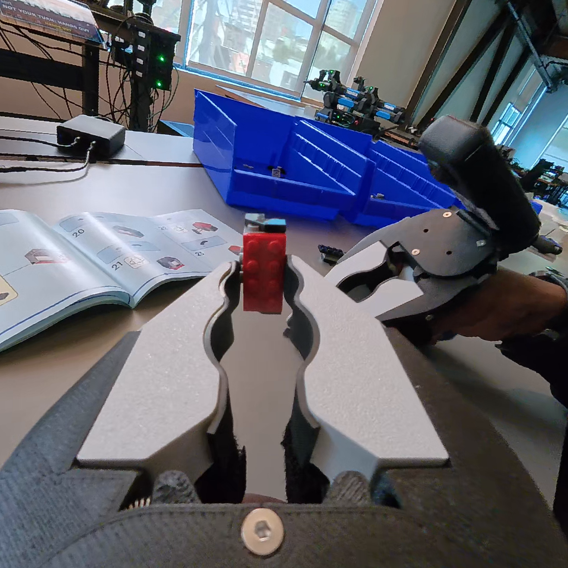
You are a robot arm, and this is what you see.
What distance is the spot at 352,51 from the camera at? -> About 419.0 centimetres
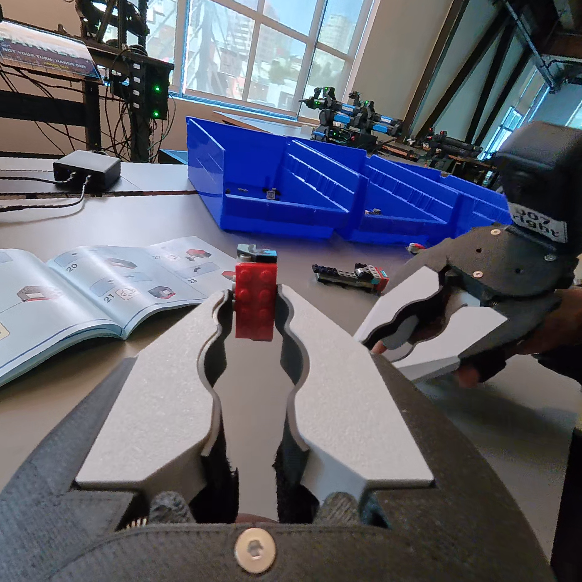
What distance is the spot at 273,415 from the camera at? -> About 22.4 centimetres
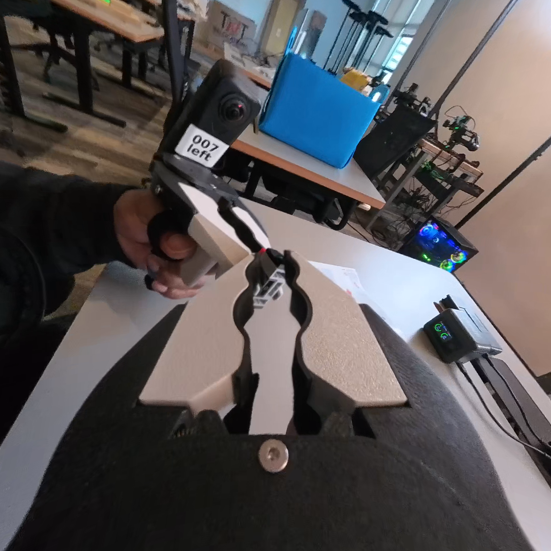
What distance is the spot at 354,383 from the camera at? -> About 6.8 centimetres
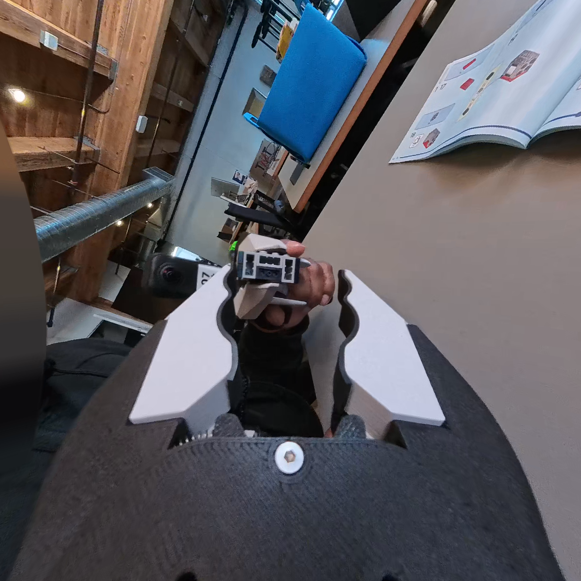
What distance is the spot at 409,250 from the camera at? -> About 24.3 centimetres
